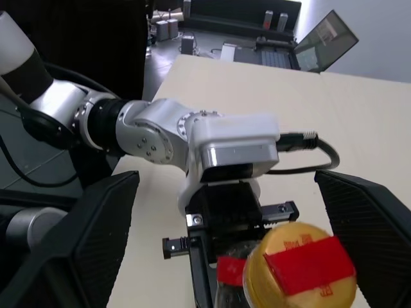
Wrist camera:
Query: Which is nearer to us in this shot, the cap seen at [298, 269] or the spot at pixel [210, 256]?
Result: the cap seen at [298, 269]
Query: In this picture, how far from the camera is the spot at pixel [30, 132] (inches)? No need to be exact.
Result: about 11 inches
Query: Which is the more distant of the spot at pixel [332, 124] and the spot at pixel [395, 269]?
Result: the spot at pixel [332, 124]
